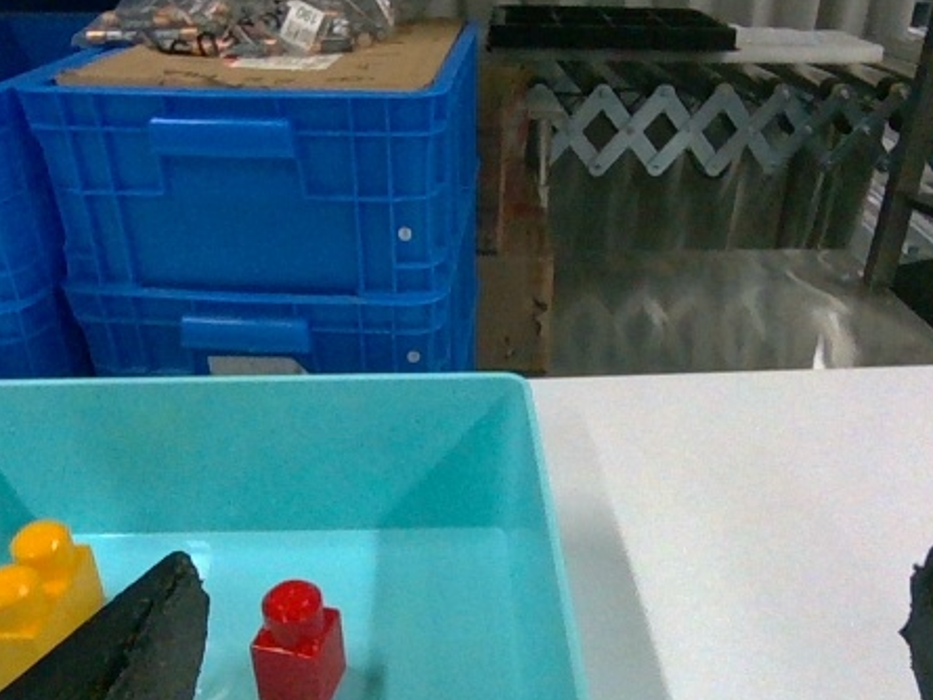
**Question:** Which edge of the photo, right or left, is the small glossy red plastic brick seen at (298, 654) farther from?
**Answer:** right

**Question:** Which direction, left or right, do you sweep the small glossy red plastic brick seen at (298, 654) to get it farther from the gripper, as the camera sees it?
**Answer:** left

